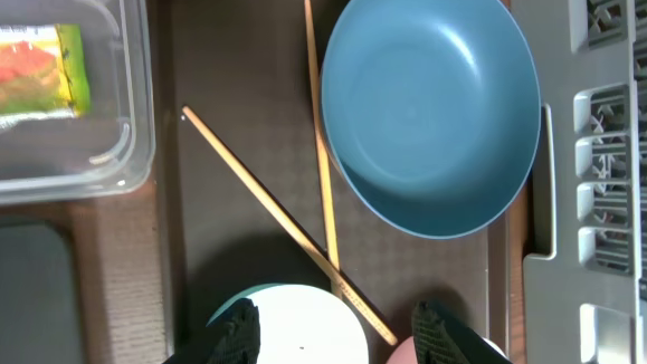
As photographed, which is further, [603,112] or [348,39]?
[603,112]

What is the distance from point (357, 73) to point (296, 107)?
0.185 ft

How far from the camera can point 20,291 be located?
8.36 inches

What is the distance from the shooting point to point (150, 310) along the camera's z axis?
0.780 ft

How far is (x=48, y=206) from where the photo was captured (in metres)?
0.22

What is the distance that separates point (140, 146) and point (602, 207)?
366 millimetres

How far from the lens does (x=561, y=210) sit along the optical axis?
0.33 m

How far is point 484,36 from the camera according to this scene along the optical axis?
0.30 metres

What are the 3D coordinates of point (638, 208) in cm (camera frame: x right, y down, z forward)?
(24.9, 2.1, 27.6)

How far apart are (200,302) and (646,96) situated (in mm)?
537

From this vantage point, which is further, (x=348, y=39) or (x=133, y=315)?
(x=348, y=39)

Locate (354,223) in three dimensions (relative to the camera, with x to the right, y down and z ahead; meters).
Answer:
(0.026, 0.034, 0.294)

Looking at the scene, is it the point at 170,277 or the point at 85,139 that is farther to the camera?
the point at 170,277

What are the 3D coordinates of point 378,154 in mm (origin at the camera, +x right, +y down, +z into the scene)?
(46, -23, 300)

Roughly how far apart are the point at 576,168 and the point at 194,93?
321mm

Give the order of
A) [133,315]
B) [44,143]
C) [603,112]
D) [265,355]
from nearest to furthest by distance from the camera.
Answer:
[44,143]
[133,315]
[265,355]
[603,112]

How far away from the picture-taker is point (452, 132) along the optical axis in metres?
0.33

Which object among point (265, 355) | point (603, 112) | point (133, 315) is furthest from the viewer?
point (603, 112)

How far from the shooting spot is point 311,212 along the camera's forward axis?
0.28 metres

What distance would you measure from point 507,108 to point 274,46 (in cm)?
20.9

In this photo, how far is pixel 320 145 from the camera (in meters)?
0.28

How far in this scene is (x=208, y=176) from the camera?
0.25m

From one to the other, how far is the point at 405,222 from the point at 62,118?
233 millimetres
